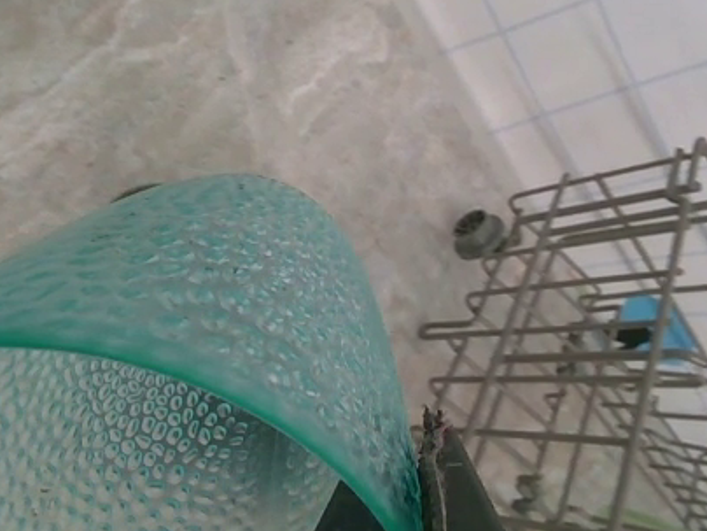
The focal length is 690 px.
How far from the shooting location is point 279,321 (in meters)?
0.09

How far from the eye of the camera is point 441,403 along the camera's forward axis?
1.390ft

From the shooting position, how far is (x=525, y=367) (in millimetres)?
497

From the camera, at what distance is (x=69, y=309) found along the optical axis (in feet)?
0.26

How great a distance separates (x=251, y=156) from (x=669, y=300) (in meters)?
0.21

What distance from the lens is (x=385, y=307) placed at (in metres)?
0.41

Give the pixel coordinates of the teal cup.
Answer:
(154,388)

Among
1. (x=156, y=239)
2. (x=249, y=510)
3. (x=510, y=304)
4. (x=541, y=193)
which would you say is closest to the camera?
(x=156, y=239)

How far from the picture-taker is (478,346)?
0.46 m

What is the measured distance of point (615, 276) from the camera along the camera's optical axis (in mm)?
572

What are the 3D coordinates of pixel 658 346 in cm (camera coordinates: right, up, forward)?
(12.9, -3.4, 28.3)

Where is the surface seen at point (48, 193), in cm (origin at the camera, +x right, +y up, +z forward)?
(-12.4, 2.9, 28.4)

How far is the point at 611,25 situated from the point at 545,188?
146 mm

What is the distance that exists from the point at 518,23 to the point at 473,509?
452 mm

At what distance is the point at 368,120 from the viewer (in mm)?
420

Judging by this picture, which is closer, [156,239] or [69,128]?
[156,239]

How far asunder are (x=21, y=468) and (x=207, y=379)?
0.08 metres
